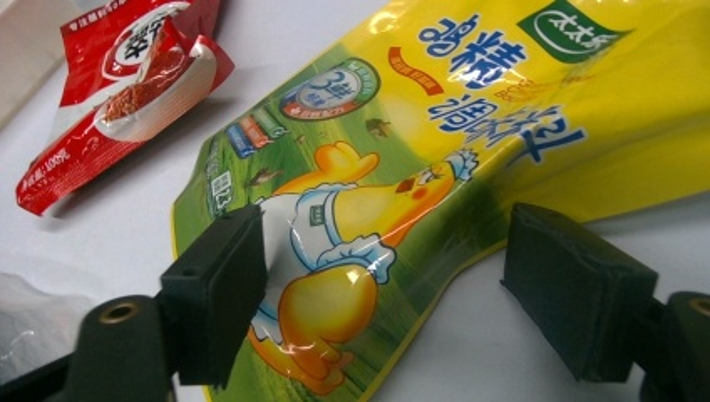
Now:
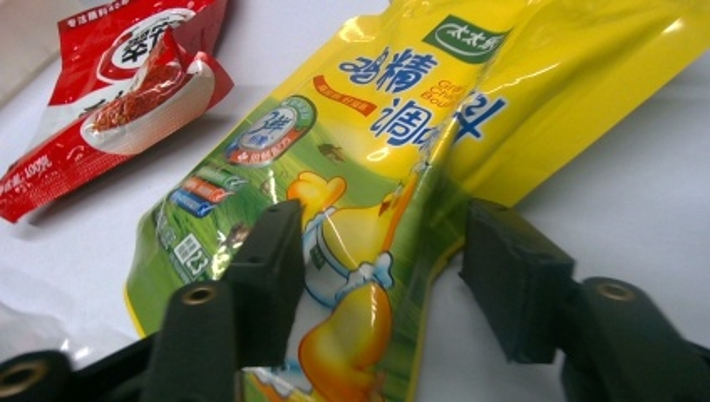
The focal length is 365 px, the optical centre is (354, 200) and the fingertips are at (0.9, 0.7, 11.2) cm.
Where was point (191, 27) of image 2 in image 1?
[189, 16]
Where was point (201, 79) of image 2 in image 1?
[203, 62]
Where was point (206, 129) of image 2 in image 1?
[214, 112]
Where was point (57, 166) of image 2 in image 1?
[75, 158]
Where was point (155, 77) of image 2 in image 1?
[159, 63]
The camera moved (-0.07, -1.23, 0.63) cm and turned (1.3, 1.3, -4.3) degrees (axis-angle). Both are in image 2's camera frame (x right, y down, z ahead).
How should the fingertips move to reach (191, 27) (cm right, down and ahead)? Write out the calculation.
In image 1: (189, 16)
Lens distortion: small
Corrected for the turn = (189, 16) rotated by (-1.3, -1.3, 4.3) degrees = (195, 12)
Disparity in y = 12 - 27 = -15 px
Pixels from centre = 12 - 200 = -188 px
Depth = (focal length * move down - pixels from centre * move ahead) / disparity = (365 * (-1.23) - (-188) * 0.63) / (-15) = (-448.95 - (-118.44)) / (-15) = -330.51 / (-15) = 22.0 cm
Right of the camera = (x - centre x) * depth / focal length = (191 - 354) * 22.0 / 365 = -9.8 cm
Down from the camera = (y - centre y) * depth / focal length = (27 - 200) * 22.0 / 365 = -10.4 cm
From the fingertips = (right, down, depth) - fingertips = (-9.8, -10.4, 22.0) - (0.9, 0.7, 11.2) = (-10.7, -11.1, 10.8) cm
Between the fingers? no
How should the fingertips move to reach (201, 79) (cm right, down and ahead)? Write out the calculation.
In image 1: (203, 62)
Lens distortion: small
Corrected for the turn = (203, 62) rotated by (-1.3, -1.3, 4.3) degrees = (205, 59)
Disparity in y = 59 - 79 = -20 px
Pixels from centre = 59 - 200 = -141 px
Depth = (focal length * move down - pixels from centre * move ahead) / disparity = (365 * (-1.23) - (-141) * 0.63) / (-20) = (-448.95 - (-88.83)) / (-20) = -360.12 / (-20) = 18.0 cm
Right of the camera = (x - centre x) * depth / focal length = (201 - 354) * 18.0 / 365 = -7.5 cm
Down from the camera = (y - centre y) * depth / focal length = (79 - 200) * 18.0 / 365 = -6.0 cm
From the fingertips = (right, down, depth) - fingertips = (-7.5, -6.0, 18.0) - (0.9, 0.7, 11.2) = (-8.4, -6.7, 6.8) cm
Between the fingers? no
